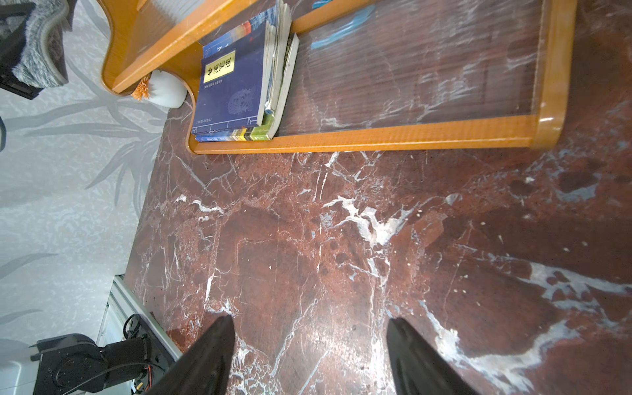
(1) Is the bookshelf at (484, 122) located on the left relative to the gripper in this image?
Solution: nope
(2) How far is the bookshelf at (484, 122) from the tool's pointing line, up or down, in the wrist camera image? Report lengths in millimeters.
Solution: From the hand camera's perspective, the bookshelf at (484, 122) is offset from the gripper centerline by 62 millimeters up.
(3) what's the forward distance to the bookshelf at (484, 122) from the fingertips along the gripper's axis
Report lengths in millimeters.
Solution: To be level with the bookshelf at (484, 122), the gripper must still advance 109 millimeters.
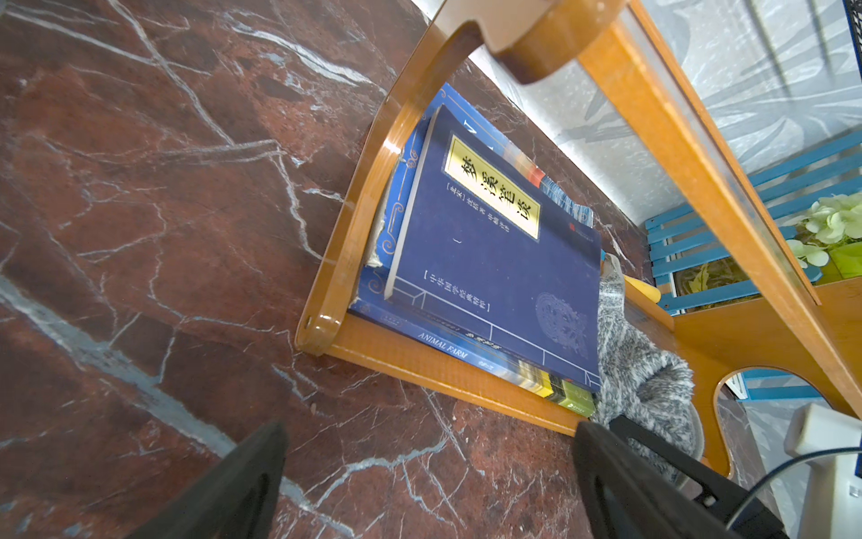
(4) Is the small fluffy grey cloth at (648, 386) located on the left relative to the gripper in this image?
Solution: nope
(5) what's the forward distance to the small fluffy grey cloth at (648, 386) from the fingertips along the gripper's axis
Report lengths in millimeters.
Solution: To be level with the small fluffy grey cloth at (648, 386), the gripper must still advance 131 millimeters.
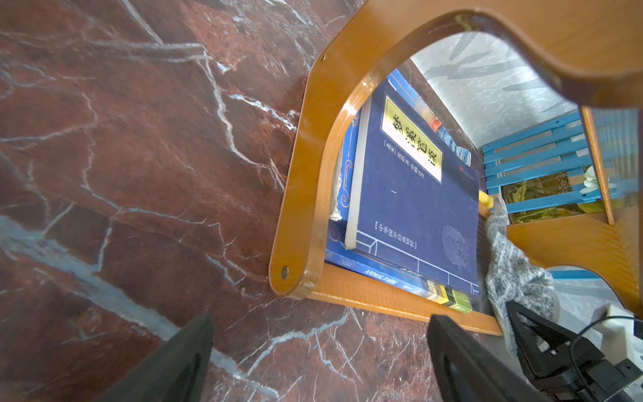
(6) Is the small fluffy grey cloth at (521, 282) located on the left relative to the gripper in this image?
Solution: nope
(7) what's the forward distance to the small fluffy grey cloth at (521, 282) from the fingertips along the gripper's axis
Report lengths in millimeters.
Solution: To be level with the small fluffy grey cloth at (521, 282), the gripper must still advance 182 millimeters.
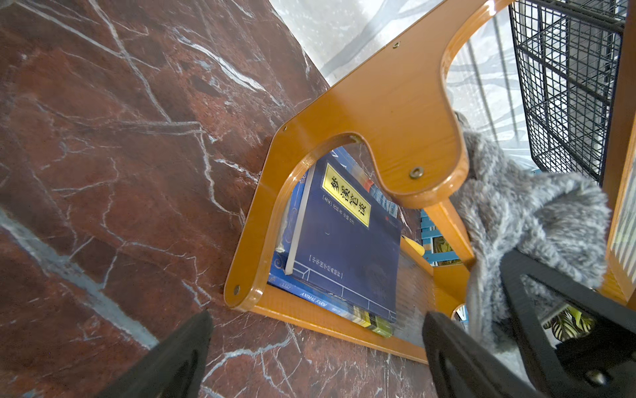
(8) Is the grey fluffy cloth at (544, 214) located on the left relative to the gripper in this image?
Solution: nope
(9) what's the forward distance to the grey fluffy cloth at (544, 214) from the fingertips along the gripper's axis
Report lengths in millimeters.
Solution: To be level with the grey fluffy cloth at (544, 214), the gripper must still advance 69 millimeters.
